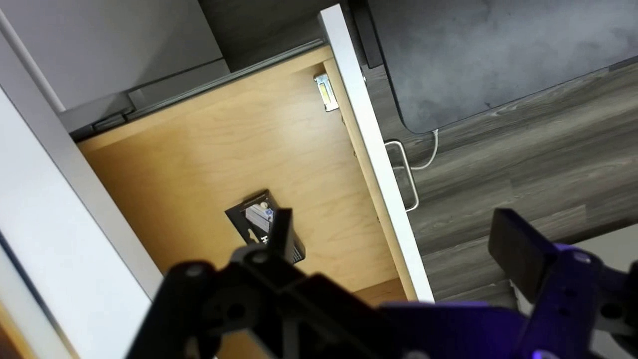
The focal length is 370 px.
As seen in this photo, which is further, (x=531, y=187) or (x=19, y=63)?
(x=531, y=187)

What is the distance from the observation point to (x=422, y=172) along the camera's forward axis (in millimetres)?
1247

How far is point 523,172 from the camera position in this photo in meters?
1.263

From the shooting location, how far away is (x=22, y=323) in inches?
14.26

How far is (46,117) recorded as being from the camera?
0.335 metres

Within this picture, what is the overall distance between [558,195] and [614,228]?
0.938 feet

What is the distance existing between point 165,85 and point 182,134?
0.173 metres

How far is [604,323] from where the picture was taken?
0.378 ft

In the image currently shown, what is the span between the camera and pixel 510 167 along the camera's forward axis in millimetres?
1255

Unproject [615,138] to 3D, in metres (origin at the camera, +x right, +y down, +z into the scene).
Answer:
(0.985, -0.144, 1.226)

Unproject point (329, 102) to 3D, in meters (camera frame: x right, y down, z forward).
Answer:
(0.009, -0.088, 0.407)

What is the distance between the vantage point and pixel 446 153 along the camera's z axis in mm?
1224

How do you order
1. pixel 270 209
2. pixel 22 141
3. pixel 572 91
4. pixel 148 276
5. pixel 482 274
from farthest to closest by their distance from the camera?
pixel 482 274, pixel 572 91, pixel 270 209, pixel 148 276, pixel 22 141

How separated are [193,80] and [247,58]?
0.382 m

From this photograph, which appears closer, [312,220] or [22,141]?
[22,141]

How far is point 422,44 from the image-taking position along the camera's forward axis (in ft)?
1.313

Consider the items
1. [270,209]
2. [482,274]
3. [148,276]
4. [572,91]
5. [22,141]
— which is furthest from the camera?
[482,274]

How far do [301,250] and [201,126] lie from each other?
0.733 ft

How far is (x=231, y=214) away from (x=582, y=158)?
4.162 ft

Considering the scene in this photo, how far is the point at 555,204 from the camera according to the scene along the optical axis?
1.315m

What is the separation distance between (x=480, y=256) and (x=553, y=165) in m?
0.410

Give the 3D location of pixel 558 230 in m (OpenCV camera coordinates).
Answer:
(0.879, 0.183, 1.358)

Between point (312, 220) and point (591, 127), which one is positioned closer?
point (312, 220)
